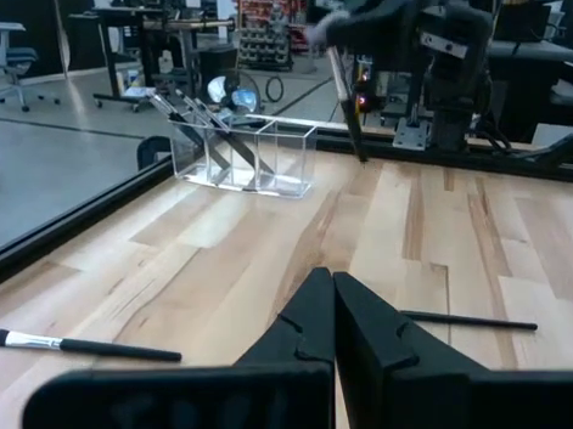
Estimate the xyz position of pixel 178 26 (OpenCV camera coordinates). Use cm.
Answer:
(-102.3, -178.6, 377.0)

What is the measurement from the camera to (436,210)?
0.46 metres

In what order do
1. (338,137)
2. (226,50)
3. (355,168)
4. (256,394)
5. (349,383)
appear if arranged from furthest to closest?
(226,50) > (338,137) > (355,168) > (349,383) > (256,394)

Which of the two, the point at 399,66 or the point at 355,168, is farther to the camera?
the point at 355,168

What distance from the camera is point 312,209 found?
1.511 feet

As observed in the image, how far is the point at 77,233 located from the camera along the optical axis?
0.40 meters

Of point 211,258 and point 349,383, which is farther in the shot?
point 211,258

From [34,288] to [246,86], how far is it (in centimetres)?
324.1

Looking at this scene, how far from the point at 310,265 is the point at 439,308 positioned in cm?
11.6

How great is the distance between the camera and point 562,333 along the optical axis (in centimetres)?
28.5

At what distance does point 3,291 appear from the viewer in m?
0.33

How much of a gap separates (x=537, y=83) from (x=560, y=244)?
1.806 ft

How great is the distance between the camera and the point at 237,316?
301 mm

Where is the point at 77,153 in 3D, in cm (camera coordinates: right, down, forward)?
(-153.8, -44.7, 294.4)

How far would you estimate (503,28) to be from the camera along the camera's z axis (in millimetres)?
934

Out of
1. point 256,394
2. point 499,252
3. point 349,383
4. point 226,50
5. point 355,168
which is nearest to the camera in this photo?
point 256,394

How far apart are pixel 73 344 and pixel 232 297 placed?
0.378ft

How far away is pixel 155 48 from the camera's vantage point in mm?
3913

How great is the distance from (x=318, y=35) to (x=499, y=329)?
0.27 metres

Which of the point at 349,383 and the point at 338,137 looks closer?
the point at 349,383

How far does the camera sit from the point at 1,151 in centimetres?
296.9

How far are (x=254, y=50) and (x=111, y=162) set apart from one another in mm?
2579

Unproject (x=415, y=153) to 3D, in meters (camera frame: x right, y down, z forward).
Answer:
(0.198, -0.093, 0.599)
